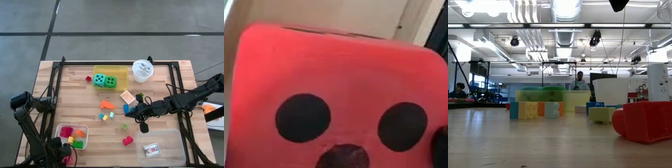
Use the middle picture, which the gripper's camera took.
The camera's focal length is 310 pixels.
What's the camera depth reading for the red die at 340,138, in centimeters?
10.2 cm

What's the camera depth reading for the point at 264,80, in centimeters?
9.4 cm

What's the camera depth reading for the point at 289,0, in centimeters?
16.1 cm

